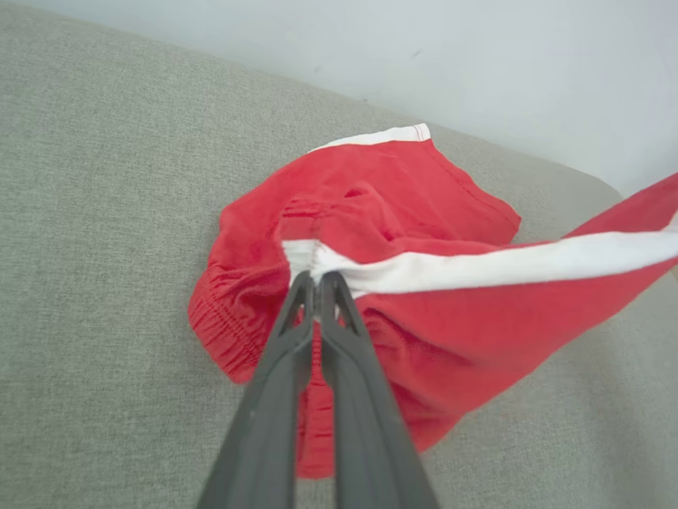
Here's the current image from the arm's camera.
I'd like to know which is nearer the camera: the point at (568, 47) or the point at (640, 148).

the point at (568, 47)

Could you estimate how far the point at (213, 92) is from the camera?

around 0.259 m

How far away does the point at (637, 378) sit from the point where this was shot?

around 0.343 m

